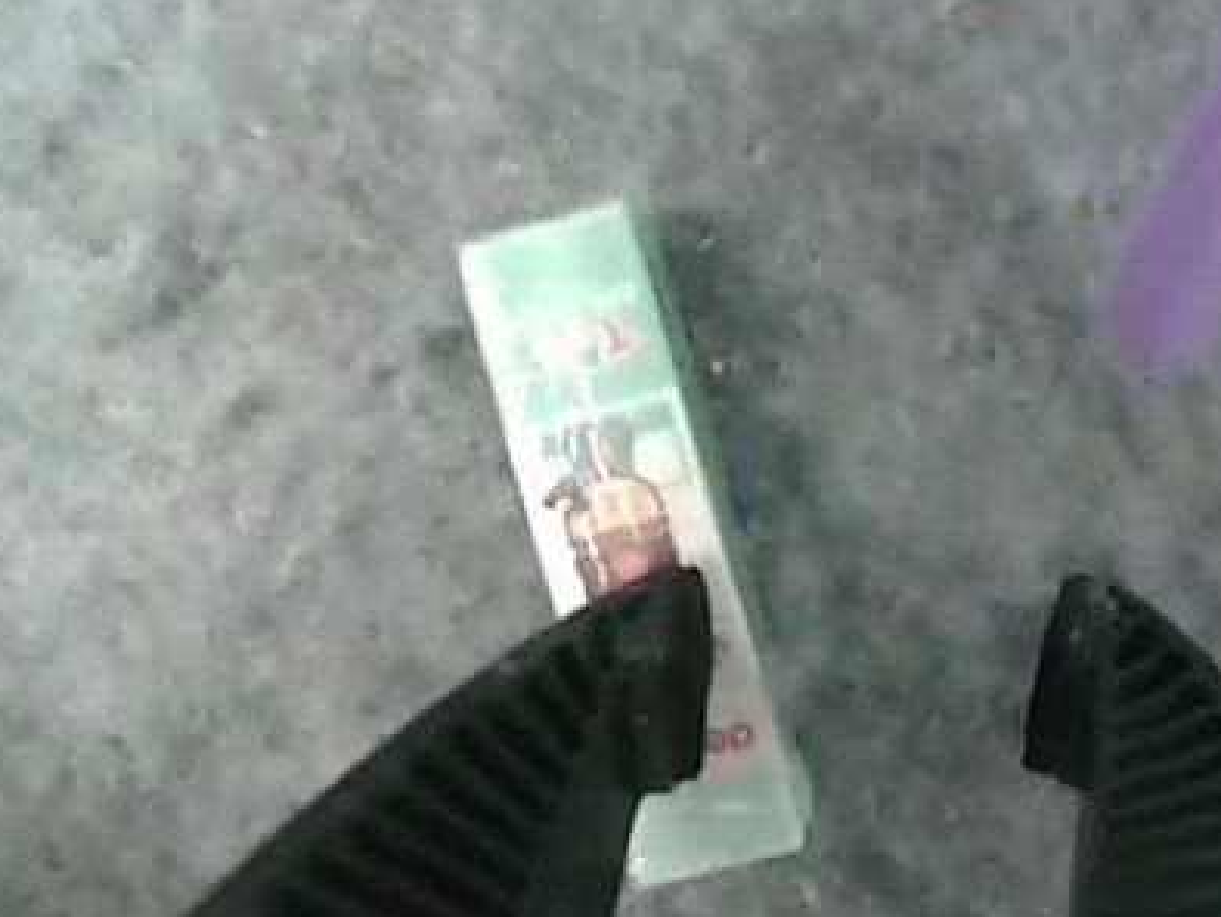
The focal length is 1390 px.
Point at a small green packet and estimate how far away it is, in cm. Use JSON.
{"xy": [574, 317], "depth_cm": 12.5}
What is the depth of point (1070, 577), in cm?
13.2
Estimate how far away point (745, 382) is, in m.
0.14
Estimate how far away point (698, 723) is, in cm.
12.3
